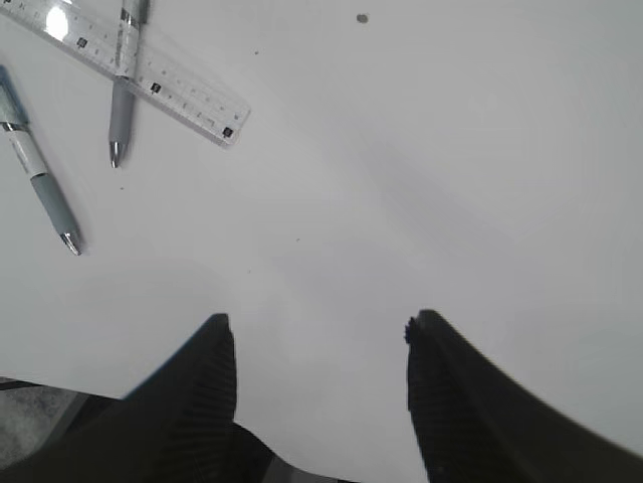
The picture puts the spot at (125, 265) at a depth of 32.5 cm.
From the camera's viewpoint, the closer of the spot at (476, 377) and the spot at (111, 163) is the spot at (476, 377).
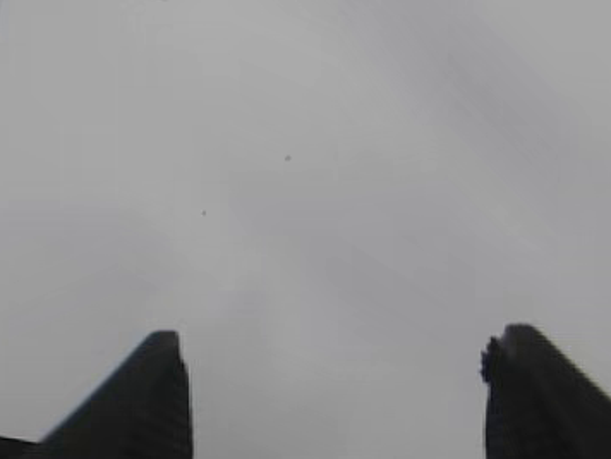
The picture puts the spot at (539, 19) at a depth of 28.0 cm.
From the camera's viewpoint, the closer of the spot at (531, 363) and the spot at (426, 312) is the spot at (531, 363).
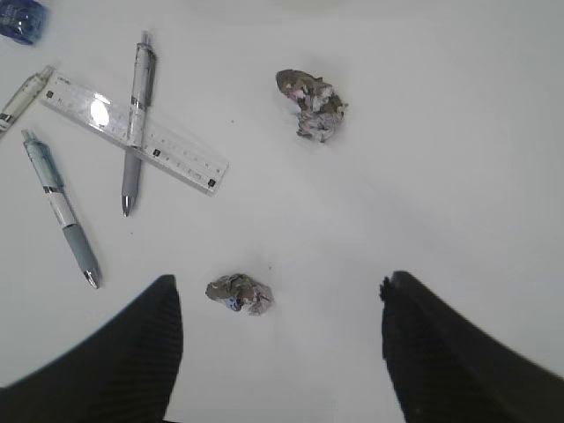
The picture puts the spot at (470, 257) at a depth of 29.6 cm.
